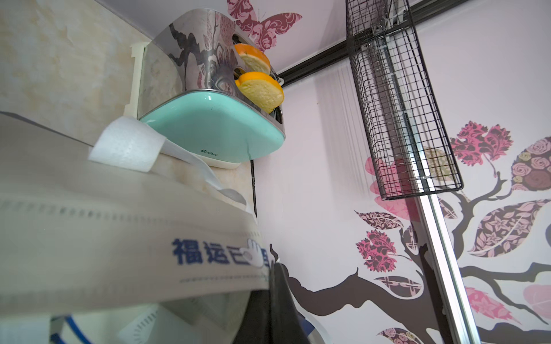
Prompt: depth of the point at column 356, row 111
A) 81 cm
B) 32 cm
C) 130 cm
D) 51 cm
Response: D

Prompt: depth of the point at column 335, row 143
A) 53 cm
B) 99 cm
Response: A

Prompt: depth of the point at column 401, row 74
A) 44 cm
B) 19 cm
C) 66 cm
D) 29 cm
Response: A

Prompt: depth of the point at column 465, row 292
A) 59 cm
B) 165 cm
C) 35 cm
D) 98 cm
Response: C

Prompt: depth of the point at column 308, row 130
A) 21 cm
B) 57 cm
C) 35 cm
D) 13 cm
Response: B

